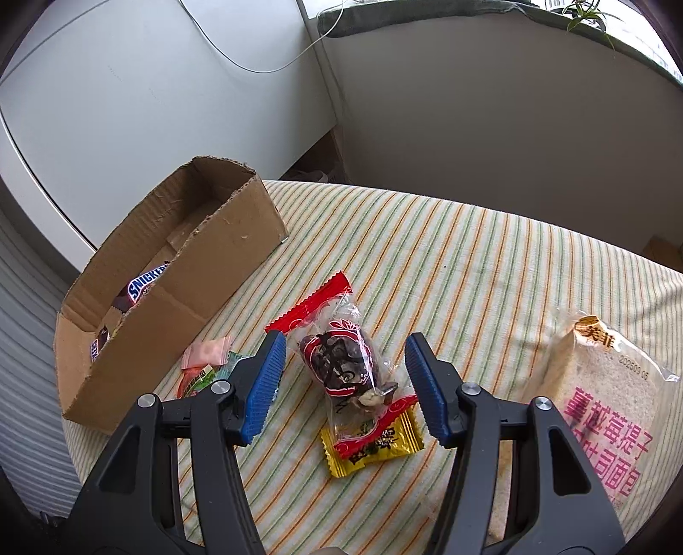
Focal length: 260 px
The photo places point (439, 396) at a depth of three inches.
Looking at point (294, 429) and point (456, 281), the camera sits closer to point (294, 429).
Going straight from point (431, 251) to point (213, 63) covers eighteen inches.
